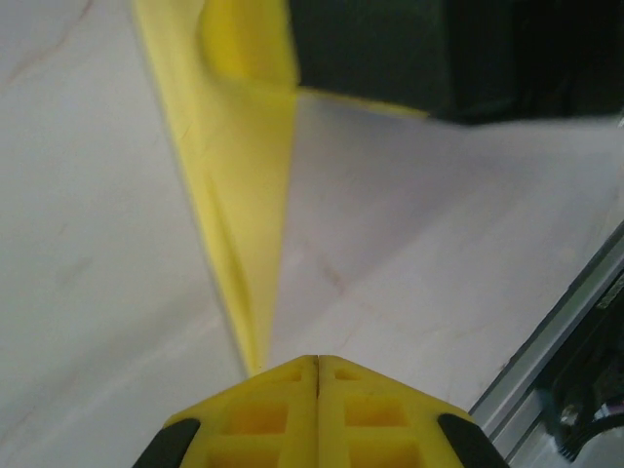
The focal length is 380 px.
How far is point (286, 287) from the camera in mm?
134

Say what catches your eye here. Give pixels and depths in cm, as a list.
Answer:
- folded yellow paper [249, 195]: 12.2 cm

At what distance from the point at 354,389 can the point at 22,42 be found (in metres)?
0.106

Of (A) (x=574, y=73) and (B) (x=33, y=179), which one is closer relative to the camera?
(A) (x=574, y=73)

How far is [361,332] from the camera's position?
0.156 metres

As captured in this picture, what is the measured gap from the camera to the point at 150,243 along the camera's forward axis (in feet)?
0.355

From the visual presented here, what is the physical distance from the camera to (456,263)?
182mm

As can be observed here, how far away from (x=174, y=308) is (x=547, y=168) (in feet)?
0.680

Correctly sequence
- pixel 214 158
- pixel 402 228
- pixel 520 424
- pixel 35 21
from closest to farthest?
1. pixel 35 21
2. pixel 214 158
3. pixel 402 228
4. pixel 520 424

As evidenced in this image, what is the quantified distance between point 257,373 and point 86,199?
78 mm

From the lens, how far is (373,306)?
158mm

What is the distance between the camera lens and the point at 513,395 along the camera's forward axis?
22.9 cm

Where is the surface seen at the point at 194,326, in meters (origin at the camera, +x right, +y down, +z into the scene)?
(-0.037, 0.029, 0.119)

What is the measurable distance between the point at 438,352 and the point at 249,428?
5.36 inches

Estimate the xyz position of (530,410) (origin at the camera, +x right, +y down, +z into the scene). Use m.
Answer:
(0.140, 0.114, 0.244)

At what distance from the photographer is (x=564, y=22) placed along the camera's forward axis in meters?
0.060

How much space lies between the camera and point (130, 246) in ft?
0.347
